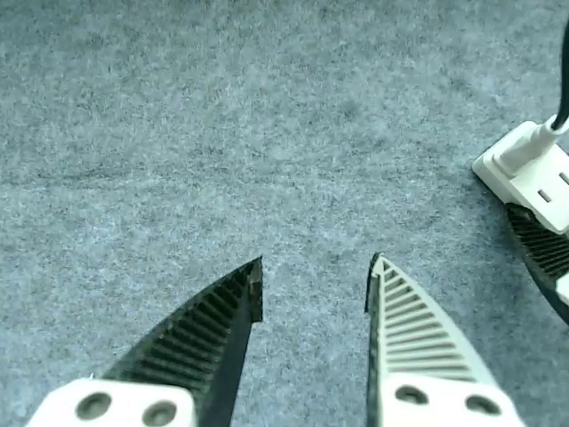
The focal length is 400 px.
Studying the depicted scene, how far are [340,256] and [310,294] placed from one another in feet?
0.08

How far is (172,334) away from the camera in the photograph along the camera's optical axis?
0.09m

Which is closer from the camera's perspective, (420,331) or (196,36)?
(420,331)

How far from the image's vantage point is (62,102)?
8.97 inches

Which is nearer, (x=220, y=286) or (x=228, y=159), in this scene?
(x=220, y=286)

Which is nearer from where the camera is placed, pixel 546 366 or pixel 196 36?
pixel 546 366

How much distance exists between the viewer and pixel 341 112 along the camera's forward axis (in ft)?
0.69

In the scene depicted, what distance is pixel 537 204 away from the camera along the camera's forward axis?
0.590 feet

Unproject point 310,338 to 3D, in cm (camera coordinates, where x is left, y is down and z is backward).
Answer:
(-1.3, 6.2, -20.0)

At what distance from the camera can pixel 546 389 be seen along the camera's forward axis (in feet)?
0.62

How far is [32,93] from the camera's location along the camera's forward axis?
23.1 cm

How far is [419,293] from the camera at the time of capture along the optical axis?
0.11 meters

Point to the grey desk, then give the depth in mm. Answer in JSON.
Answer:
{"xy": [223, 116], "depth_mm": 218}

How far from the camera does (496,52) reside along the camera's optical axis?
20.8 centimetres

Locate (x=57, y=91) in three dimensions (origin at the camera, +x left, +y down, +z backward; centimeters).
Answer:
(12.9, -7.0, -22.9)

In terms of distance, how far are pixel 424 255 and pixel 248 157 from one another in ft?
0.34

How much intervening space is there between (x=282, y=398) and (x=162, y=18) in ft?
0.71

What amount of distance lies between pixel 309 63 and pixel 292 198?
0.243ft
